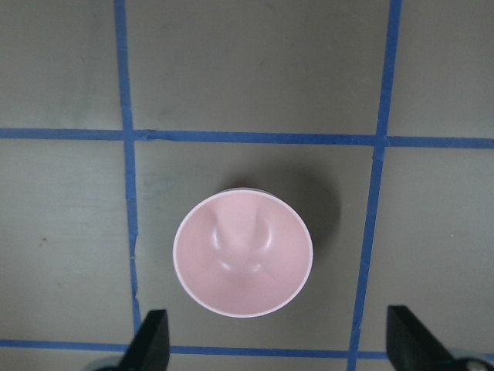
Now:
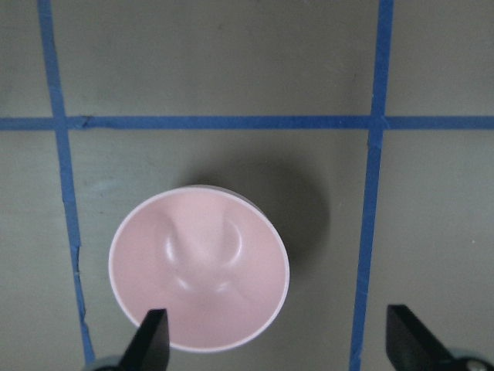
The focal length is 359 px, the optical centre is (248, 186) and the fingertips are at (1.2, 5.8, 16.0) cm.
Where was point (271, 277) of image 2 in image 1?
[296, 261]
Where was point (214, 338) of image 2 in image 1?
[250, 307]
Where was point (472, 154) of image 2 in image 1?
[453, 167]
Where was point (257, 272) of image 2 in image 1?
[283, 257]
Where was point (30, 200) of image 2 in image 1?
[99, 197]
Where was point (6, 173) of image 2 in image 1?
[80, 174]
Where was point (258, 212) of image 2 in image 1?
[289, 208]
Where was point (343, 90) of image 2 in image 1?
[355, 115]
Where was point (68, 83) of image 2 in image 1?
[137, 103]
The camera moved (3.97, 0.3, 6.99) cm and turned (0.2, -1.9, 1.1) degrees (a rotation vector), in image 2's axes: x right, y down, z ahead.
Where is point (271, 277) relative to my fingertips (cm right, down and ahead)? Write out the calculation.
Same point in image 1: (296, 261)
Lens distortion: small
With the camera's turn undone = (296, 261) rotated by (-0.2, 1.9, -1.1) degrees = (310, 262)
Parallax in x = 310 - 271 = 39 px
Pixels from centre = 310 - 248 = 62 px
Depth = (focal length * move right - pixels from centre * move ahead) / parallax = (359 * 3.97 - 62 * 6.99) / 39 = (1425.23 - 433.38) / 39 = 991.85 / 39 = 25.4 cm
Right of the camera = (x - centre x) * depth / focal length = (271 - 248) * 25.4 / 359 = 1.6 cm
Down from the camera = (y - centre y) * depth / focal length = (277 - 186) * 25.4 / 359 = 6.4 cm
From the fingertips = (right, down, depth) - fingertips = (1.6, 6.4, 25.4) - (1.2, 5.8, 16.0) = (0.4, 0.6, 9.4) cm
Between the fingers? no
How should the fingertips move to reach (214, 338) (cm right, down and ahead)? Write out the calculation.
Same point in image 1: (250, 307)
Lens distortion: small
With the camera's turn undone = (250, 307) rotated by (-0.2, 1.9, -1.1) degrees = (264, 308)
Parallax in x = 264 - 214 = 50 px
Pixels from centre = 264 - 248 = 16 px
Depth = (focal length * move right - pixels from centre * move ahead) / parallax = (359 * 3.97 - 16 * 6.99) / 50 = (1425.23 - 111.84) / 50 = 1313.39 / 50 = 26.3 cm
Right of the camera = (x - centre x) * depth / focal length = (214 - 248) * 26.3 / 359 = -2.5 cm
Down from the camera = (y - centre y) * depth / focal length = (338 - 186) * 26.3 / 359 = 11.1 cm
From the fingertips = (right, down, depth) - fingertips = (-2.5, 11.1, 26.3) - (1.2, 5.8, 16.0) = (-3.7, 5.3, 10.3) cm
Between the fingers? no
